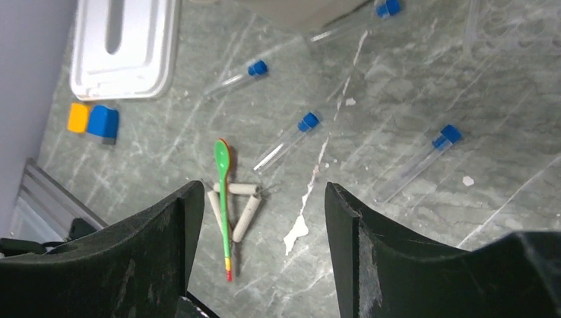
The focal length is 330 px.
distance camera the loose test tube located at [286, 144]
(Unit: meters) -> 0.322 meters
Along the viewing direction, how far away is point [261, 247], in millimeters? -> 332 millimeters
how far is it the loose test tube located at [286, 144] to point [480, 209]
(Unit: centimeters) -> 16.9 centimeters
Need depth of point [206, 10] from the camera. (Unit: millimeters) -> 385 millimeters
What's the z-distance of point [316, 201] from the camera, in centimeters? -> 30.4 centimeters
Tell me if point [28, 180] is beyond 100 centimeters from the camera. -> no
